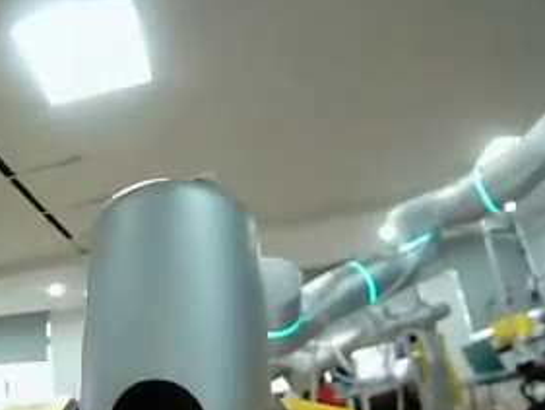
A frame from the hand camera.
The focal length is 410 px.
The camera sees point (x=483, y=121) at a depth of 340 centimetres.
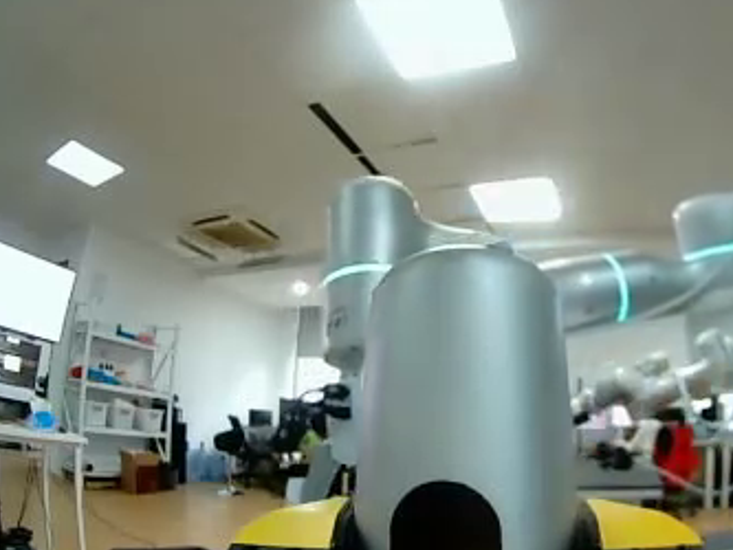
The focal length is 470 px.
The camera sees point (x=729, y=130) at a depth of 210 centimetres.
